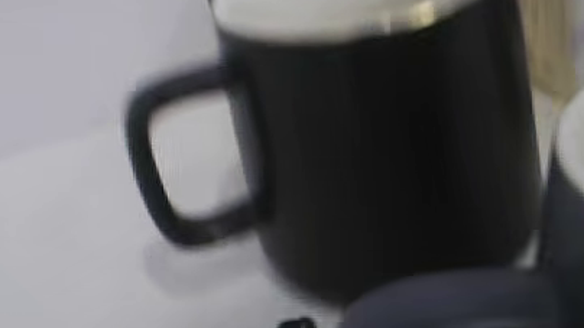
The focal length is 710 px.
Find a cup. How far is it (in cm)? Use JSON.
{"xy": [370, 72], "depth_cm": 16.4}
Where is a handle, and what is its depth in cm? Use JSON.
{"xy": [187, 231], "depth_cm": 20.4}
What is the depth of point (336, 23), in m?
0.226
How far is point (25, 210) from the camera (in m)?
0.293
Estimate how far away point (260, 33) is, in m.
0.170
